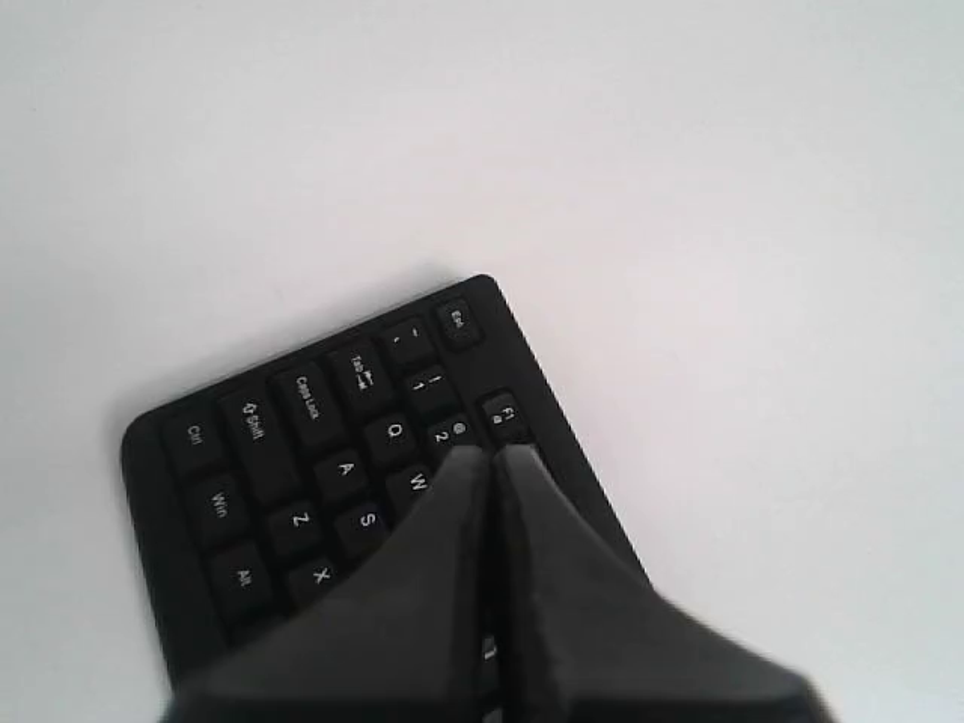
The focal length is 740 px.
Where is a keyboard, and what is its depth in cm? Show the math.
Pixel: (268, 481)
Edge pixels: (135, 529), (566, 419)
Size in pixels = sqrt((566 - 135)**2 + (529 - 419)**2) = 445 px
Physical size ~ 14.4 cm
Distance from the camera = focal length * physical size / size in pixels = 740 * 14.4 / 445 = 23.9 cm
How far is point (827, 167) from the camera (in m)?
0.315
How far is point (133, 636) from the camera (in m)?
0.238
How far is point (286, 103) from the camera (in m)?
0.307
